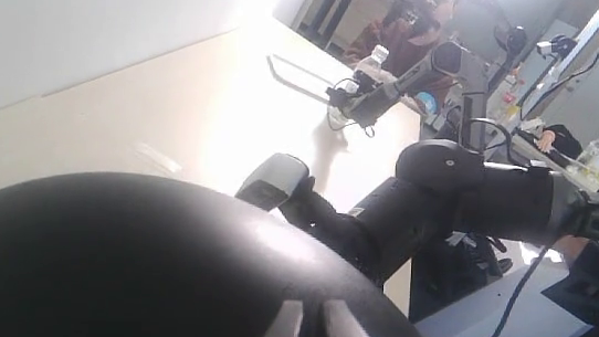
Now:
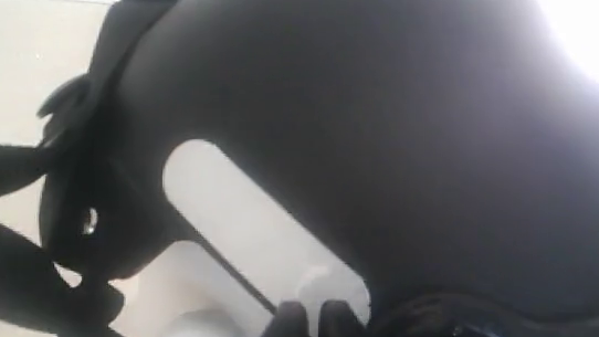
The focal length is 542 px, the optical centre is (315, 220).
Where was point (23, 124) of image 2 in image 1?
out of view
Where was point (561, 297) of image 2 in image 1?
out of view
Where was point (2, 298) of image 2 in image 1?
out of view
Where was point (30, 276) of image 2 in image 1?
out of view
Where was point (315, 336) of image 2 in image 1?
on the gripper
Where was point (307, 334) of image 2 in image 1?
on the gripper
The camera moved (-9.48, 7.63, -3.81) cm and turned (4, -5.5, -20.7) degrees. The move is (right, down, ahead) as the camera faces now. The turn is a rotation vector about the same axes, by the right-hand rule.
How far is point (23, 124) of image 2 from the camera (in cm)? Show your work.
In image 1: out of view, so can't triangulate
Depth: about 51.0 cm
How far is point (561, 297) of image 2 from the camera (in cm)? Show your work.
In image 1: out of view, so can't triangulate
Depth: about 12.6 cm
